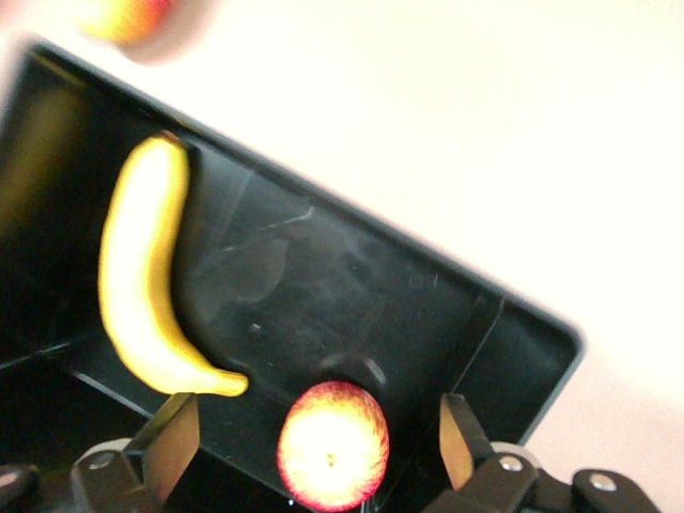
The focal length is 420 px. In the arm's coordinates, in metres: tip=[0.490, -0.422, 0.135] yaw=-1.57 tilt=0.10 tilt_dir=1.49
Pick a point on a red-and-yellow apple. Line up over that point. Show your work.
Red-and-yellow apple: pixel (332, 442)
Spot straight below the gripper: (351, 331)
Offset right in the picture ≈ -0.006 m
Offset up in the picture ≈ -0.050 m
Picture right, in the arm's axes = (cos(yaw), sin(yaw)) = (cos(-1.57), sin(-1.57)) = (0.001, -1.000)
Picture up, in the arm's axes = (-sin(yaw), cos(yaw)) = (1.000, 0.001)
Move = offset right · picture right + offset up · picture up = -0.006 · (0.001, -1.000) + (-0.050) · (1.000, 0.001) = (-0.050, 0.006) m
New position = tip + move = (0.490, -0.422) + (-0.050, 0.006) = (0.440, -0.416) m
Distance to move = √((-0.050)² + 0.006²) = 0.050 m
Lined up before the move (within 0.02 m)? 0.050 ≥ 0.02, so no
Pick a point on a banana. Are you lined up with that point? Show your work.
Banana: pixel (144, 290)
Spot straight below the gripper: (351, 331)
Offset right in the picture ≈ -0.138 m
Offset up in the picture ≈ 0.036 m
Picture right, in the arm's axes = (cos(yaw), sin(yaw)) = (cos(-1.57), sin(-1.57)) = (0.001, -1.000)
Picture up, in the arm's axes = (-sin(yaw), cos(yaw)) = (1.000, 0.001)
Move = offset right · picture right + offset up · picture up = -0.138 · (0.001, -1.000) + 0.036 · (1.000, 0.001) = (0.036, 0.138) m
New position = tip + move = (0.490, -0.422) + (0.036, 0.138) = (0.526, -0.284) m
Distance to move = √(0.036² + 0.138²) = 0.143 m
Lined up (within 0.02 m)? 0.143 ≥ 0.02, so no
